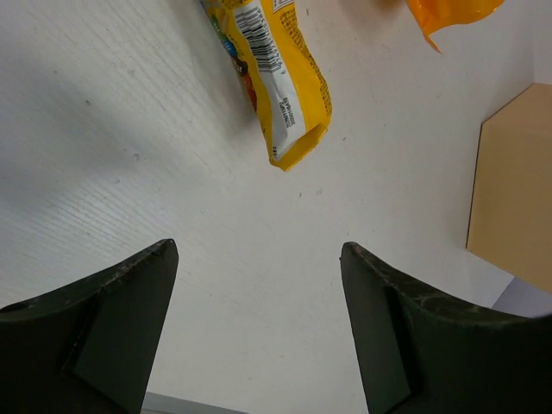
Input: Out of the surface at (270,31) and the surface at (442,272), which one is the farther away?
(A) the surface at (442,272)
(B) the surface at (270,31)
Output: (A)
Input: Which has the lower depth value, the surface at (282,78) or the surface at (548,110)?
(A) the surface at (548,110)
(B) the surface at (282,78)
Output: (B)
Input: Depth estimate for the surface at (63,28), please.
(A) 23.6 centimeters
(B) 14.2 centimeters
Output: (B)
Input: Between the surface at (63,28) and the surface at (435,234), how far is it?
(A) 14.5 centimeters
(B) 71.2 centimeters
(C) 24.6 centimeters
(D) 41.9 centimeters
Output: (D)
Input: Checking: how far is the surface at (435,234) from my camera right now?
(A) 26.9 centimeters
(B) 41.9 centimeters
Output: (B)
Input: Estimate depth: the surface at (287,372).
(A) 16.4 centimeters
(B) 35.4 centimeters
Output: (B)
Input: What's the straight distance from the surface at (282,78) over to the surface at (442,272)?
(A) 71.6 centimeters
(B) 25.5 centimeters
(C) 42.7 centimeters
(D) 15.2 centimeters
Output: (C)
